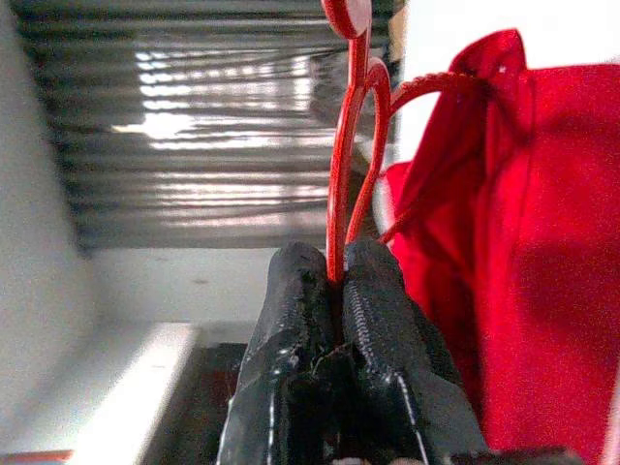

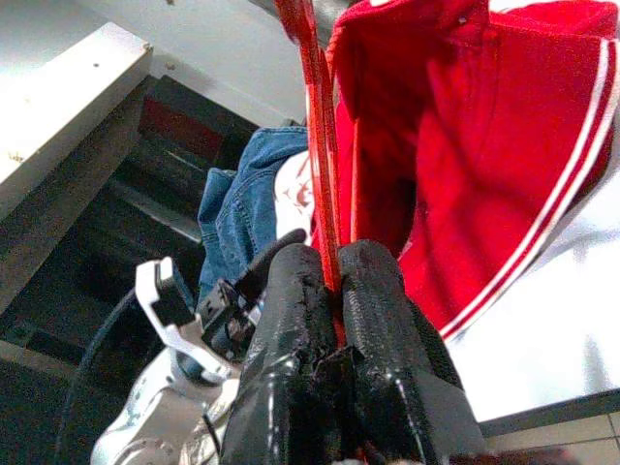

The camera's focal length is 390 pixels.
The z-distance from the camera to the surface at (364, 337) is 6.3 cm.
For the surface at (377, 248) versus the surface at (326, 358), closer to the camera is the surface at (326, 358).
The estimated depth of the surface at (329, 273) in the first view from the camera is 8.1 cm.
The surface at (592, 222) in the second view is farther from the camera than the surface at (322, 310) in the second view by 11.6 cm.
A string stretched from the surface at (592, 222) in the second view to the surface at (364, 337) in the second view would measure 17.7 cm.
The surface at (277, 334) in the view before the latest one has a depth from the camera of 6.4 cm.
